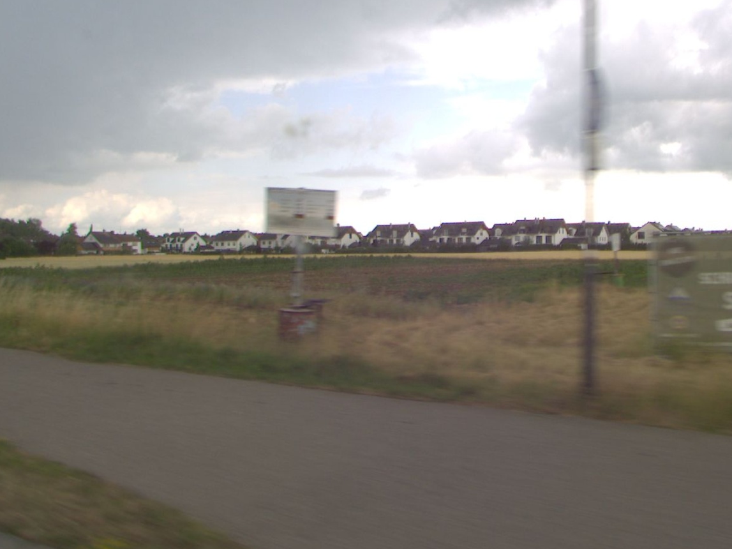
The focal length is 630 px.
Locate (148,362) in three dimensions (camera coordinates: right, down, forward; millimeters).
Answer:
(-3018, 1189, 9351)

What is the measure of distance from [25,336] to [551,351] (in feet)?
30.7

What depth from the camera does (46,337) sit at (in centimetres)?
1193

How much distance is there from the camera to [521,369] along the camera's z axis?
8062mm

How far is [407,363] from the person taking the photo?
789 cm

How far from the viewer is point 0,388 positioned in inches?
304

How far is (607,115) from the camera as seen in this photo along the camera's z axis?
568 centimetres

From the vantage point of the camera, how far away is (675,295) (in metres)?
9.20

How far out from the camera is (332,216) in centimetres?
1009

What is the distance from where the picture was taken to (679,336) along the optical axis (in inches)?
350

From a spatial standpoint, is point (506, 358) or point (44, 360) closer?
point (506, 358)

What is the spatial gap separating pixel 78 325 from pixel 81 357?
181 cm

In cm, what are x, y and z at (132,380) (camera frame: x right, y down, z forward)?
(-279, 123, 808)

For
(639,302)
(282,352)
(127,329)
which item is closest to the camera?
(282,352)

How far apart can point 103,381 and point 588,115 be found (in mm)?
6381

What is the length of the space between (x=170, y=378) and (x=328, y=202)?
353 cm

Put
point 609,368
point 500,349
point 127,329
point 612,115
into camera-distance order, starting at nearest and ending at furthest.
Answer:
point 612,115
point 609,368
point 500,349
point 127,329

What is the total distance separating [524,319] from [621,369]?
7.31m

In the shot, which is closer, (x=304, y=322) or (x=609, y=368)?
(x=609, y=368)

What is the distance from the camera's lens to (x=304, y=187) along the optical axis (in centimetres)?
1020

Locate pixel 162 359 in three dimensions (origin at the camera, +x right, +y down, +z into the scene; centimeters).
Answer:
(-285, 116, 941)

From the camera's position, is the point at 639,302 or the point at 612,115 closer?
the point at 612,115

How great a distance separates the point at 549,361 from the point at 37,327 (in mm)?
9984
